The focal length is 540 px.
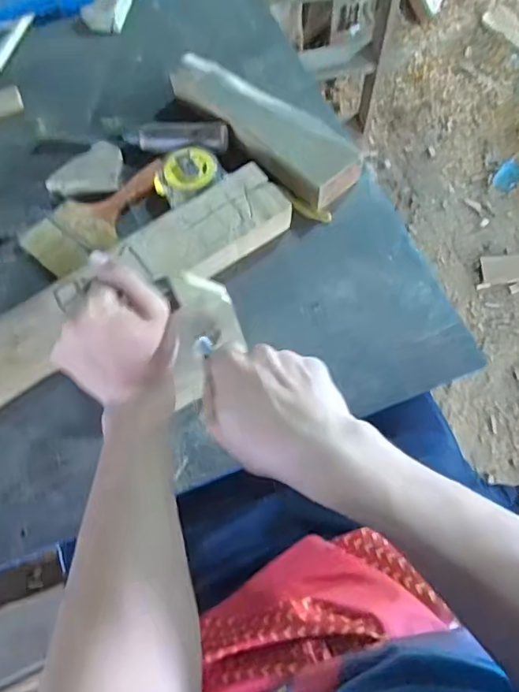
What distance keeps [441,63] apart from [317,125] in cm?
136.5

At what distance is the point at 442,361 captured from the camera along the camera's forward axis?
50.6 centimetres

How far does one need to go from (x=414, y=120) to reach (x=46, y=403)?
4.841 feet

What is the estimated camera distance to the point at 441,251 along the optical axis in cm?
145.9

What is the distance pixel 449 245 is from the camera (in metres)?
1.464

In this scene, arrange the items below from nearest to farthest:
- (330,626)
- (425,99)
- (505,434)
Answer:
(330,626)
(505,434)
(425,99)

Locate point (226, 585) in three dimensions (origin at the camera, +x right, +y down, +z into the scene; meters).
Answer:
(-0.028, 0.202, 0.456)

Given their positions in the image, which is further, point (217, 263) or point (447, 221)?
point (447, 221)

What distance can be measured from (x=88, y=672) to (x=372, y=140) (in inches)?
61.09

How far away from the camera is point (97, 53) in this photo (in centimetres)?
68.2

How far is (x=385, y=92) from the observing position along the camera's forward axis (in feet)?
5.420

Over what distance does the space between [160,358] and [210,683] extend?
0.234 meters

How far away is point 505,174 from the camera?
1539 millimetres

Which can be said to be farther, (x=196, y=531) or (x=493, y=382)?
(x=493, y=382)

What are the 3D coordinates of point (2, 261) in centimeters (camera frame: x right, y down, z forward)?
(-27.4, -9.0, 57.8)

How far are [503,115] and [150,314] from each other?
5.294 ft

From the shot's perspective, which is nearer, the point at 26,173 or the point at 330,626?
the point at 330,626

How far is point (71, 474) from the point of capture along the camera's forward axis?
0.481 meters

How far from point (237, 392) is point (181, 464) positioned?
0.164 metres

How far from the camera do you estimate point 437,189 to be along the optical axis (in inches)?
60.45

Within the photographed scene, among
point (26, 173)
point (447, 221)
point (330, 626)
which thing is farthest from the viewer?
point (447, 221)

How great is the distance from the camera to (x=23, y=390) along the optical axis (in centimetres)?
51.1

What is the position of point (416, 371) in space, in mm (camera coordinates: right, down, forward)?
(144, 24, 498)
